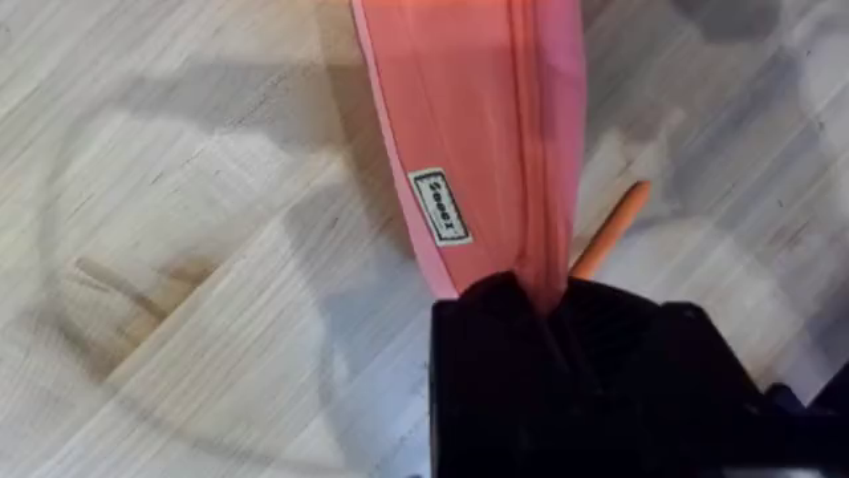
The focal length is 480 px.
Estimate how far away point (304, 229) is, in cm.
24.2
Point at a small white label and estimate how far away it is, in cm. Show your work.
Location: (449, 230)
Opposite edges: (424, 170), (455, 243)
Size in the image = √((455 − 424)² + (243 − 170)²) = 79 px
Real size ≈ 3.1 cm
Distance = focal length × real size ÷ size in the image = 480 × 3.1 ÷ 79 = 18.8 cm
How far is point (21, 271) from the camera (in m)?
0.215
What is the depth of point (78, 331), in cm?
22.4
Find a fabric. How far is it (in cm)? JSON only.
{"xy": [475, 60], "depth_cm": 17.0}
